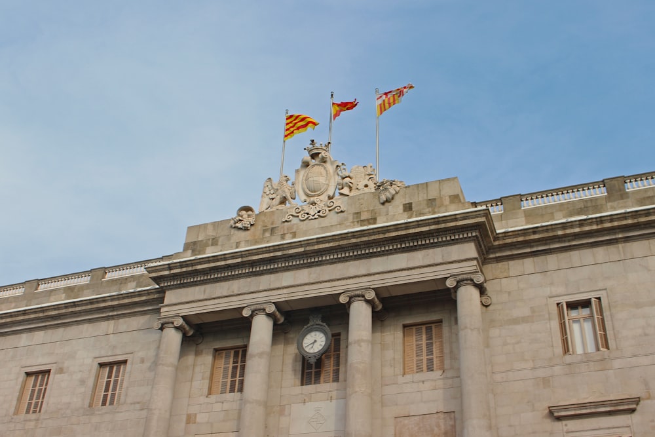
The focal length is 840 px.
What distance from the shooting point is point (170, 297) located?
30.8 meters

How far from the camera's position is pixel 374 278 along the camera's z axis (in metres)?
27.9

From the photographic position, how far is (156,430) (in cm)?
2822

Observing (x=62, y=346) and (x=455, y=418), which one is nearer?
(x=455, y=418)

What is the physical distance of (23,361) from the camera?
3384cm

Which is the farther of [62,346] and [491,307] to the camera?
[62,346]

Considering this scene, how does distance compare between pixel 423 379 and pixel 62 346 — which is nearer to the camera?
pixel 423 379

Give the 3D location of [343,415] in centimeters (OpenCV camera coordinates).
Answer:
(51, 630, 2688)

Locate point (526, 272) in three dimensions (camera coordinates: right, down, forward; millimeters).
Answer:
(6551, 1770, 27625)

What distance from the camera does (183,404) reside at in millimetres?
29656

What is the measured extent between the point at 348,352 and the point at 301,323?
3.12 metres

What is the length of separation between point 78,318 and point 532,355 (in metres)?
18.0

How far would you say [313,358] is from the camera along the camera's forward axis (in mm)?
28266

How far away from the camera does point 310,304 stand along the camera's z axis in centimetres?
2916

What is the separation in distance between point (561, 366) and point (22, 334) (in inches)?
855

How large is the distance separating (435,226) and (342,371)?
579 cm

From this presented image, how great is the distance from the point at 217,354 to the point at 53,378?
23.4ft

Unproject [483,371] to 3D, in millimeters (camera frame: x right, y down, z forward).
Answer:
(4694, 4586, 25188)

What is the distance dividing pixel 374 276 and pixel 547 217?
6.20 meters

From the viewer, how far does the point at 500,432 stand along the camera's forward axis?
81.9 feet

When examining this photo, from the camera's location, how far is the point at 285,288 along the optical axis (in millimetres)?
29141
